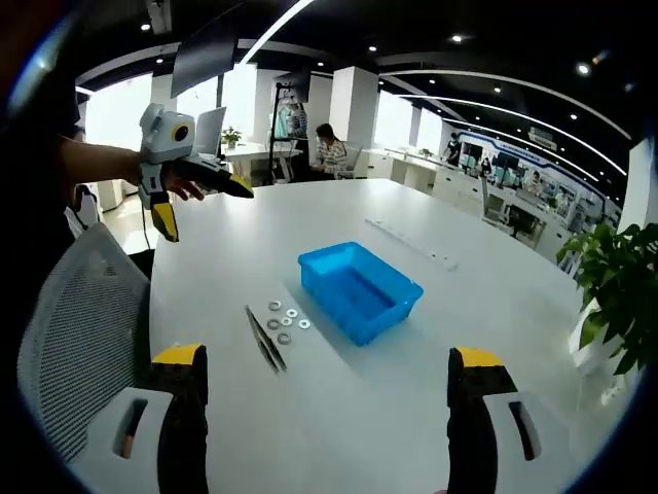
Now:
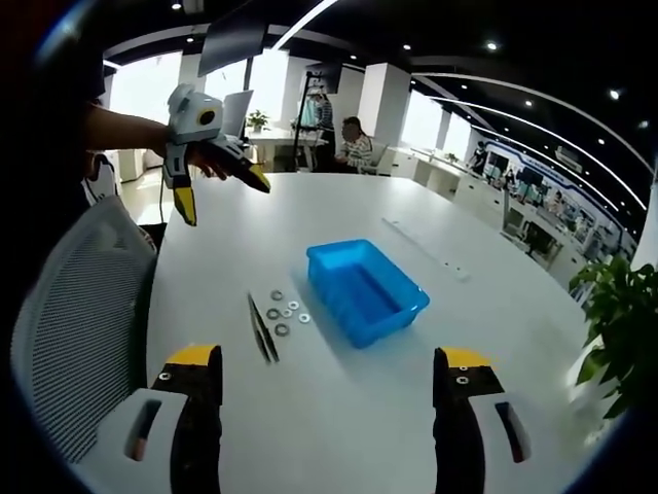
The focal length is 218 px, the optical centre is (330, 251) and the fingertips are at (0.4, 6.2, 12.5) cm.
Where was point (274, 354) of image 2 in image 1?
[280, 362]
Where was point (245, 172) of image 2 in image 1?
[225, 182]
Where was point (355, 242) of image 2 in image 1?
[343, 245]
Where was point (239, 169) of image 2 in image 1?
[218, 181]
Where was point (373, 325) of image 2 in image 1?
[371, 322]
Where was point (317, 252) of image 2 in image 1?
[308, 259]
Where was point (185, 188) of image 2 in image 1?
[164, 204]
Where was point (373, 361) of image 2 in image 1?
[375, 357]
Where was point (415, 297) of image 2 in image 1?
[409, 291]
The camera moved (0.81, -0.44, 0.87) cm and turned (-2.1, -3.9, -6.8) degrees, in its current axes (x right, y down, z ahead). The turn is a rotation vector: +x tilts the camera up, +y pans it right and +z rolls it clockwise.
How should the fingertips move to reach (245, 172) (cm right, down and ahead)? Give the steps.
Same point in image 1: (225, 182)
Lens distortion: too large to triangulate
Estimated depth ≈ 25.5 cm
Right of the camera ≈ -11.1 cm
Down from the camera ≈ -10.3 cm
Offset = (right, down, depth) − fingertips = (-11.1, -10.3, 25.5) − (0.4, 6.2, 12.5) = (-11.5, -16.5, 13.0) cm
Between the fingers? no
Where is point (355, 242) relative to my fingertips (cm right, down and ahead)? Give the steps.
Same point in image 1: (343, 245)
Lens distortion: small
Without the rotation = (343, 245) rotated by (2.1, 3.9, 6.8) degrees = (359, 239)
Parallax in x = 359 − 355 = 4 px, too small to triangulate
Estimated depth ≈ 37.7 cm
Right of the camera = (x − centre x) × depth / focal length = (355 − 330) × 37.7 / 218 = 4.3 cm
Down from the camera = (y − centre y) × depth / focal length = (242 − 251) × 37.7 / 218 = -1.6 cm
Offset = (right, down, depth) − fingertips = (4.3, -1.6, 37.7) − (0.4, 6.2, 12.5) = (3.9, -7.8, 25.2) cm
Between the fingers? no
